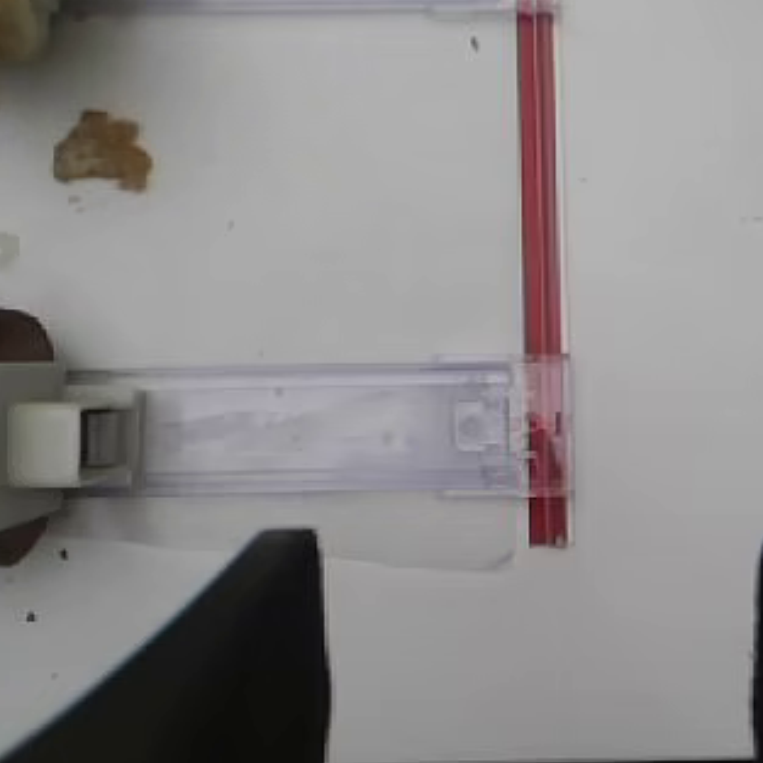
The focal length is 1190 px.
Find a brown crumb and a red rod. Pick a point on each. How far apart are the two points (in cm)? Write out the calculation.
Brown crumb: at (101, 149), depth ≈ 32.6 cm
Red rod: at (532, 235), depth ≈ 32.8 cm
Difference in the image plane ≈ 12.0 cm
Depth difference = 32.8 − 32.6 = 0.2 cm
Distance = √(difference in the image plane² + depth difference²) = √(12.0² + 0.2²) = 12.0 cm
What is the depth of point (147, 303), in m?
0.324
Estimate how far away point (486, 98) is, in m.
0.329
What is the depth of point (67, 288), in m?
0.323
